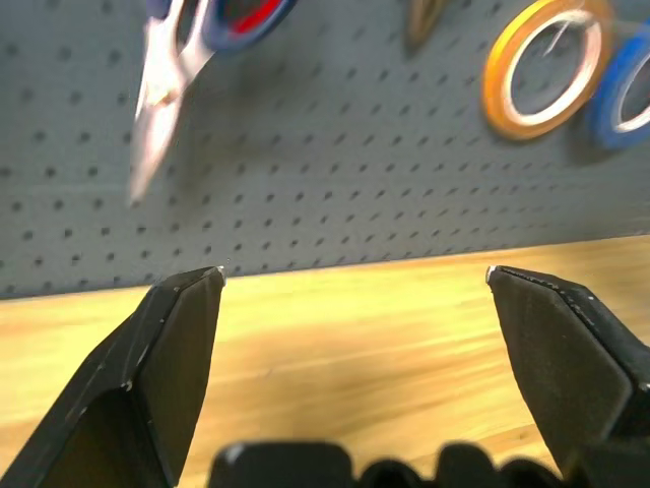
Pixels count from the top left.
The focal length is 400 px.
camera range to the spot at pixel (308,347) ... 302 mm
camera range to the spot at pixel (536,52) ... 286 mm
camera range to the spot at pixel (154,349) ... 67 mm
camera range to the spot at pixel (372,342) ... 315 mm
camera range to the spot at pixel (304,113) ... 267 mm
camera range to the spot at pixel (63,302) ... 305 mm
the spot at pixel (165,32) observed depth ... 186 mm
